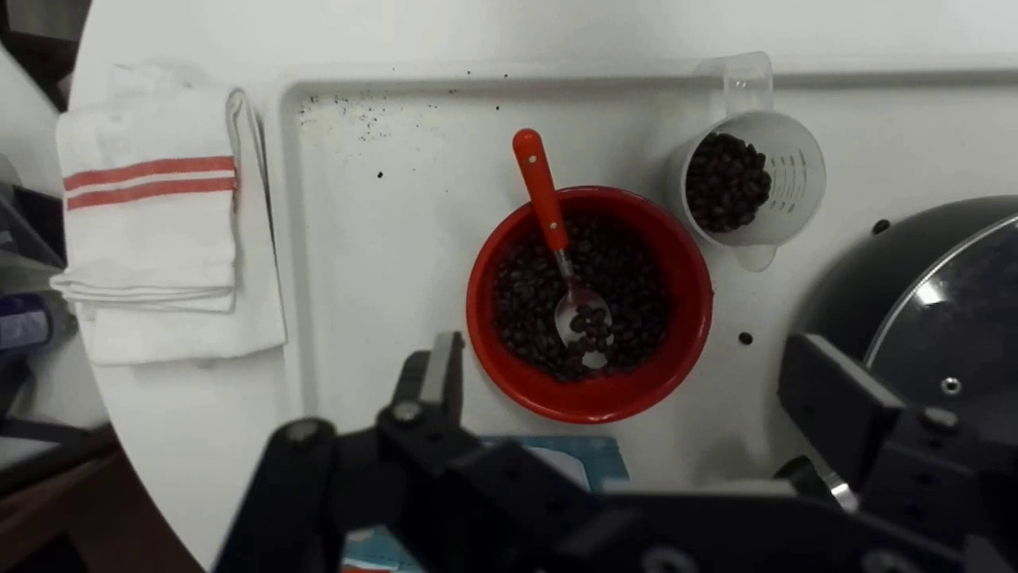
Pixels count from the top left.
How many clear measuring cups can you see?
There is one clear measuring cup.

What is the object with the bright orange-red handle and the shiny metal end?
It is a spoon.

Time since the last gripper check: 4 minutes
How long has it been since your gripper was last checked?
4 minutes

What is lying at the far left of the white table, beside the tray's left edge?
Folded white cloth

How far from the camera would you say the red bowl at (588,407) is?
40 cm

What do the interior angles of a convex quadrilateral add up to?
They add up to 360 degrees.

